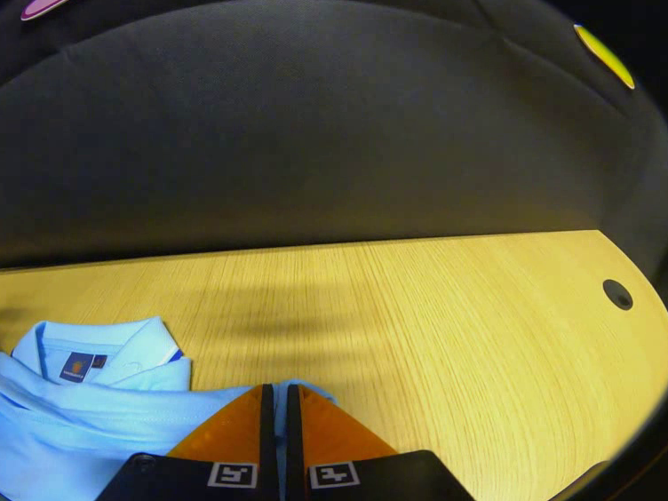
Operator: What's the camera depth reading for pixel [137, 212] (m)? Round it. Answer in JSON.
Robot: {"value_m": 0.21}
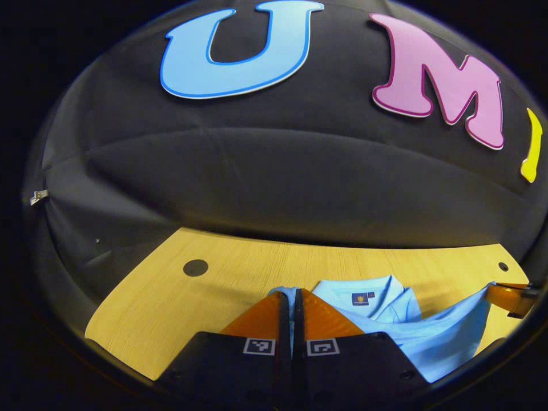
Operator: What's the camera depth reading for pixel [183, 299] (m)? Round it. Answer in JSON.
Robot: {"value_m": 0.25}
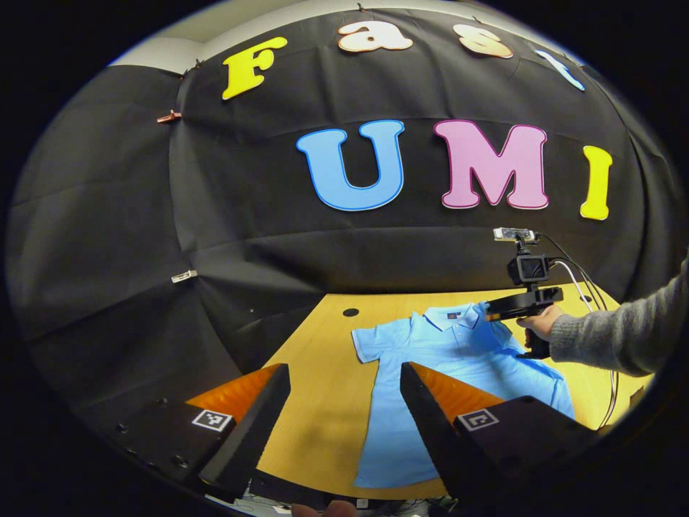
Operator: What's the camera depth reading for pixel [286, 151] (m)? Round it. Answer in JSON.
Robot: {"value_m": 0.63}
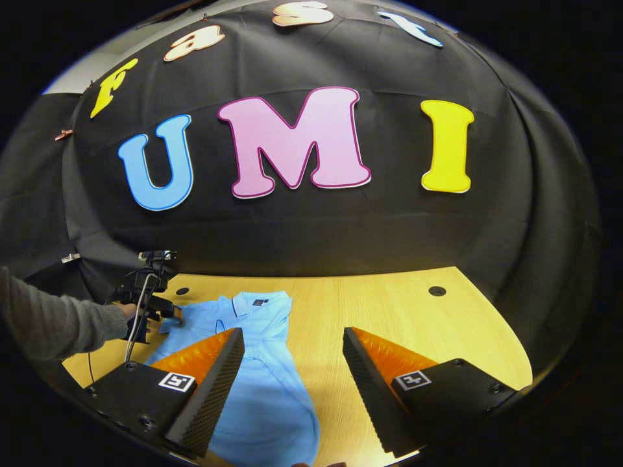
Operator: What's the camera depth reading for pixel [372, 365] (m)? Round it. Answer in JSON.
Robot: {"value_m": 0.09}
